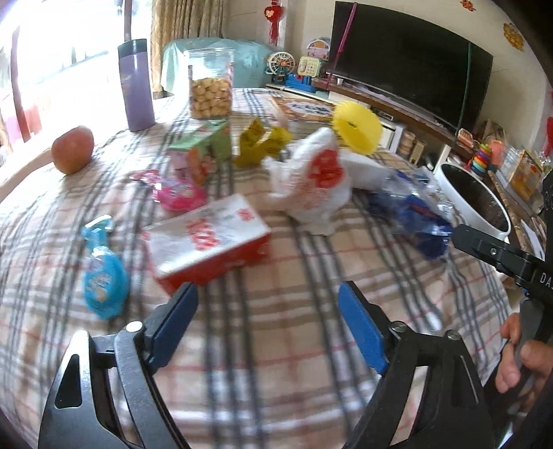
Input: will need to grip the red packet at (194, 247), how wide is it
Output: 5.3 centimetres
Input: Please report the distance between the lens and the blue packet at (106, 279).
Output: 12.3 centimetres
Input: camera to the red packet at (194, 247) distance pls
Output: 13.6 centimetres
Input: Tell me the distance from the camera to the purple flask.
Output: 25.5 centimetres
